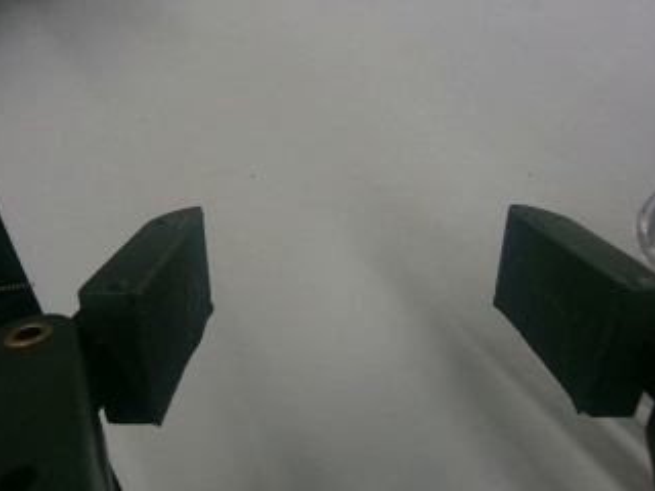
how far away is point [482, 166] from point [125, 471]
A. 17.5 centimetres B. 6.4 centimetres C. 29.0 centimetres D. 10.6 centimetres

A

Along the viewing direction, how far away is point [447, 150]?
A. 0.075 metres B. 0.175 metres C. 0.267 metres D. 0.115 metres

B

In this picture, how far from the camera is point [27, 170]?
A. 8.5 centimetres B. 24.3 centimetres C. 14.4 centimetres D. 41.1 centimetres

B

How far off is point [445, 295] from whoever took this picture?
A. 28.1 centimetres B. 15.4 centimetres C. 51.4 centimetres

B

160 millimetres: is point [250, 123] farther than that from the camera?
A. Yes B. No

A

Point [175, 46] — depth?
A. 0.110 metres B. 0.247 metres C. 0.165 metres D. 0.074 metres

B

